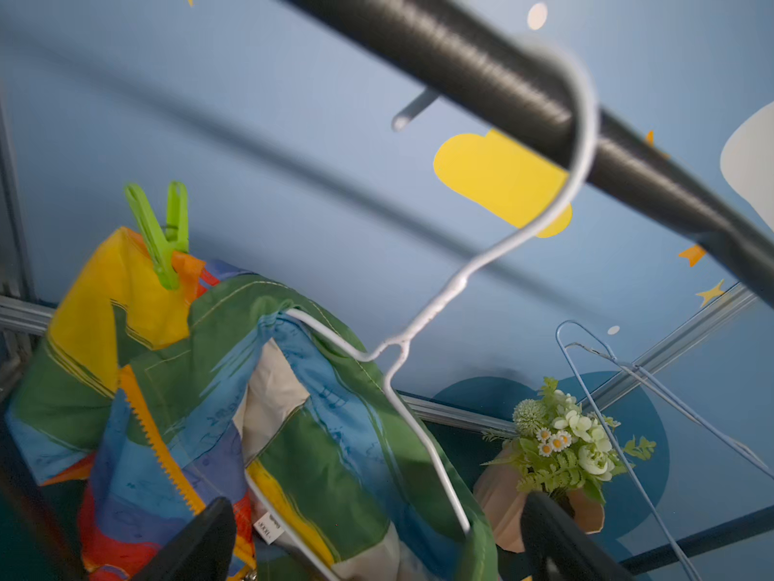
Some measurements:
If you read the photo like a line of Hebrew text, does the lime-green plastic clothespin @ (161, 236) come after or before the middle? after
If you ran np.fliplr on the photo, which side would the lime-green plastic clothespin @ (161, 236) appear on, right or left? right
